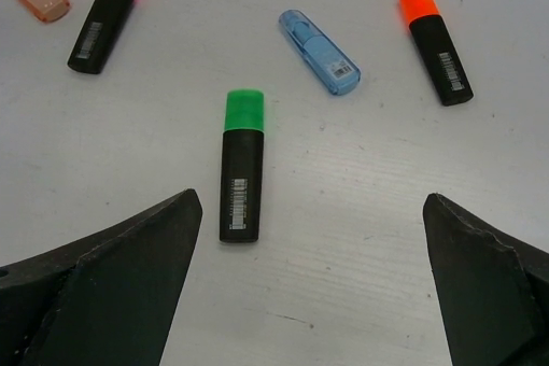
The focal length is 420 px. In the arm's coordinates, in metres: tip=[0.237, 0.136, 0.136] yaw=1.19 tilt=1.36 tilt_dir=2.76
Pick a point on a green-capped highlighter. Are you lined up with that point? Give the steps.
Green-capped highlighter: pixel (242, 166)
Spot straight below the gripper: (318, 273)
Offset right in the picture ≈ -0.049 m
Offset up in the picture ≈ 0.064 m
Picture right, in the arm's axes = (cos(yaw), sin(yaw)) = (cos(1.19), sin(1.19)) = (0.372, 0.928)
Picture up, in the arm's axes = (-sin(yaw), cos(yaw)) = (-0.928, 0.372)
Move = offset right * picture right + offset up * picture up = -0.049 * (0.372, 0.928) + 0.064 * (-0.928, 0.372) = (-0.078, -0.022) m
Goal = tip + move = (0.237, 0.136) + (-0.078, -0.022) = (0.159, 0.114) m
Distance to move = sqrt((-0.078)^2 + (-0.022)^2) = 0.081 m
Lined up (within 0.02 m)? 0.081 >= 0.02, so no
